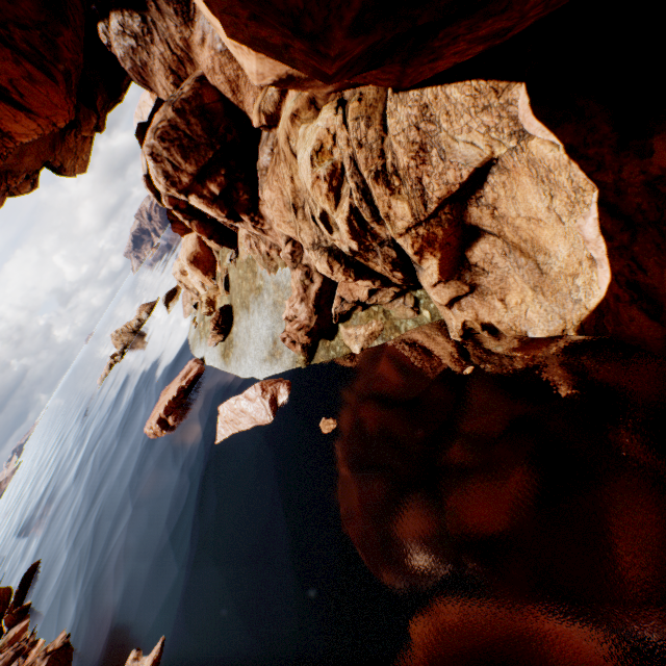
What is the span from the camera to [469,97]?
158 inches

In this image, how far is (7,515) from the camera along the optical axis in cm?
6412

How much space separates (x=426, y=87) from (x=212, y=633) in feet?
36.2

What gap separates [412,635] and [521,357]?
4.25 meters

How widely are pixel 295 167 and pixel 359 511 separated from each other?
6.27m

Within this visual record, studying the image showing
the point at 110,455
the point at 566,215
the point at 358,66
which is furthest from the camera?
the point at 110,455

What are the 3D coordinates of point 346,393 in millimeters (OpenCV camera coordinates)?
(311, 1454, 7953)

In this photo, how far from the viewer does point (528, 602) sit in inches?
152

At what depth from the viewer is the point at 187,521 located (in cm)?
1064

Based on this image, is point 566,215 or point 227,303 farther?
point 227,303

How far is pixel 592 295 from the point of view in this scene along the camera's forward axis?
174 inches

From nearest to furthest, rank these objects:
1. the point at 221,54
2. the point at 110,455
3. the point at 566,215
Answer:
the point at 566,215 → the point at 221,54 → the point at 110,455

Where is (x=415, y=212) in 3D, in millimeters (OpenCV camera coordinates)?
(1192, -1731, 4797)

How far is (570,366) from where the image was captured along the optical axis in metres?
4.69

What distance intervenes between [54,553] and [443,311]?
29.9 m

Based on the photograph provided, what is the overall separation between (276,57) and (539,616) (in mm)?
5940

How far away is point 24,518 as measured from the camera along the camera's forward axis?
1681 inches

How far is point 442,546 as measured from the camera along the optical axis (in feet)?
15.7

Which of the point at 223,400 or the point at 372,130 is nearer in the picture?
the point at 372,130

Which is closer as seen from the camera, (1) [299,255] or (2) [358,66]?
(2) [358,66]

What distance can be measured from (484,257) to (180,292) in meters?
34.9

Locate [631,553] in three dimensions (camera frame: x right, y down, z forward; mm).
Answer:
(3100, 2289, 3463)

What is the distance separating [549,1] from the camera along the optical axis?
241cm
